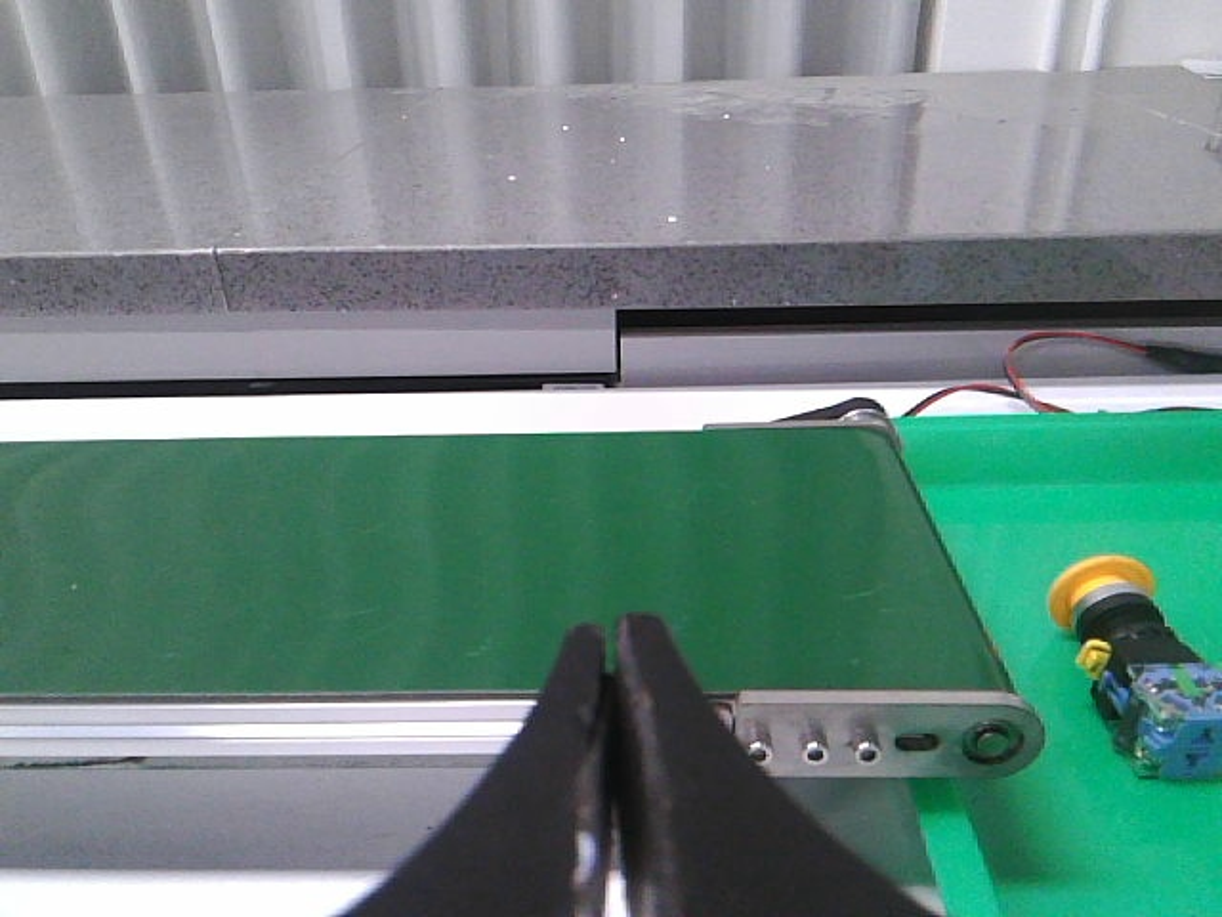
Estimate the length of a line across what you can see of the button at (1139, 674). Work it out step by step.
Real span ≈ 3.6 cm
Endpoints: (1093, 698), (1190, 649)
Span in the image = √((1190 − 1093)² + (698 − 649)²) = 109 px
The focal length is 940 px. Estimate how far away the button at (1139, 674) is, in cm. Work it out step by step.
Distance = focal length × real span ÷ span in the image = 940 × 3.6 ÷ 109 = 31.0 cm
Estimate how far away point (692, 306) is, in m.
0.540
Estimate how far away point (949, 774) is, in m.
0.259
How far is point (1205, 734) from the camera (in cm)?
29.8
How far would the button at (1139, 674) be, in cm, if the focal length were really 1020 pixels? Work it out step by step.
Distance = focal length × real span ÷ span in the image = 1020 × 3.6 ÷ 109 = 33.7 cm
